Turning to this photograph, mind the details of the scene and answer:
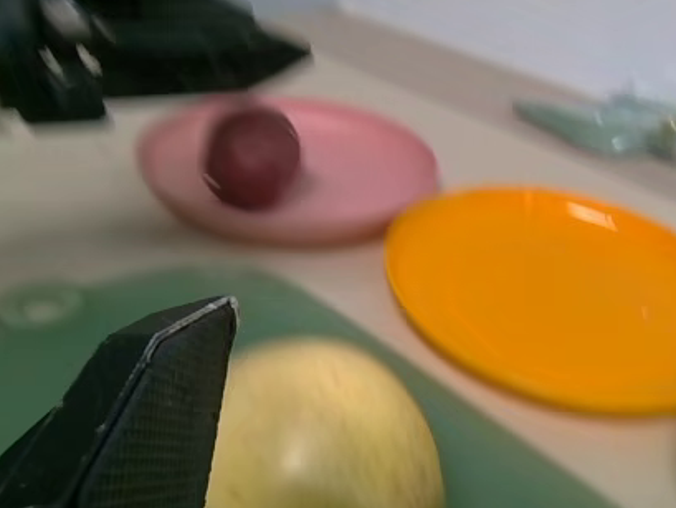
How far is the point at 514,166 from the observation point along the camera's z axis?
50.2cm

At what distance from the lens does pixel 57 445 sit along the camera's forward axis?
62mm

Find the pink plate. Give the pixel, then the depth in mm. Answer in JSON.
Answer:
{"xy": [356, 181], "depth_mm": 437}

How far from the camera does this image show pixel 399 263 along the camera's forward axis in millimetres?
342

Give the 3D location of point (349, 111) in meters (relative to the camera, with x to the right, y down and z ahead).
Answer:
(0.010, -0.107, 0.498)

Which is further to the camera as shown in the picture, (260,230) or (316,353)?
(260,230)

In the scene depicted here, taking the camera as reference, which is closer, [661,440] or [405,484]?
[405,484]

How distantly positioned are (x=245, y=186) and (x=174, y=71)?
13.8 centimetres

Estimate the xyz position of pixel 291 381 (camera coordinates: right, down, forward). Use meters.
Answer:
(-0.012, 0.034, 0.172)

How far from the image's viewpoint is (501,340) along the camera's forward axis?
0.307m

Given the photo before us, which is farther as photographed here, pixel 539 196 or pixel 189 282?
pixel 539 196

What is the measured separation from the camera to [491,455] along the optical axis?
24.8cm

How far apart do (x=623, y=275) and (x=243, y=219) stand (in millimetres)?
219

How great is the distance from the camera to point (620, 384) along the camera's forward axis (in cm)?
28.2

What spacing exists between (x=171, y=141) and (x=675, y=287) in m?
0.325

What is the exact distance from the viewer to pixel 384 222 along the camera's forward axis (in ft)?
1.235

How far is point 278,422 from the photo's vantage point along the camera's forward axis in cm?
16.6

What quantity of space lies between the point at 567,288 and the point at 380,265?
0.104 meters
